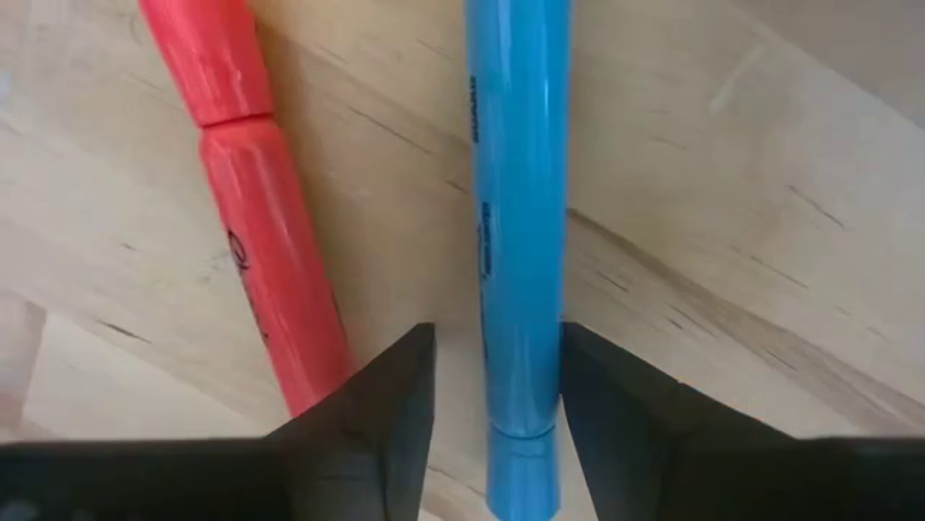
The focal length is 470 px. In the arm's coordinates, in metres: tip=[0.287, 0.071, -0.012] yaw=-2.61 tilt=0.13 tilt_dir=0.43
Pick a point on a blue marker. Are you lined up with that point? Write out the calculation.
Blue marker: pixel (518, 28)
Going straight down, the gripper lands at: (504, 343)
Error right in the picture ≈ 0.001 m
Error up in the picture ≈ 0.064 m
Picture right, in the arm's axes = (cos(yaw), sin(yaw)) = (cos(-2.61), sin(-2.61)) = (-0.862, -0.507)
Picture up, in the arm's axes = (-sin(yaw), cos(yaw)) = (0.507, -0.862)
Move = error right × picture right + error up × picture up = 0.001 × (-0.862, -0.507) + 0.064 × (0.507, -0.862) = (0.032, -0.056) m
Target = tip + move = (0.287, 0.071) + (0.032, -0.056) = (0.319, 0.015) m
Length of the move = √(0.032² + (-0.056)²) = 0.064 m
Lined up (within 0.02 m)? 0.064 ≥ 0.02, so no
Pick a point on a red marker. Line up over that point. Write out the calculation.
Red marker: pixel (200, 28)
Going straight down, the gripper lands at: (504, 343)
Error right in the picture ≈ -0.055 m
Error up in the picture ≈ 0.066 m
Picture right, in the arm's axes = (cos(yaw), sin(yaw)) = (cos(-2.61), sin(-2.61)) = (-0.862, -0.507)
Picture up, in the arm's axes = (-sin(yaw), cos(yaw)) = (0.507, -0.862)
Move = error right × picture right + error up × picture up = -0.055 × (-0.862, -0.507) + 0.066 × (0.507, -0.862) = (0.081, -0.029) m
Target = tip + move = (0.287, 0.071) + (0.081, -0.029) = (0.368, 0.042) m
Length of the move = √(0.081² + (-0.029)²) = 0.086 m
Lined up already (within 0.02 m)? 0.086 ≥ 0.02, so no
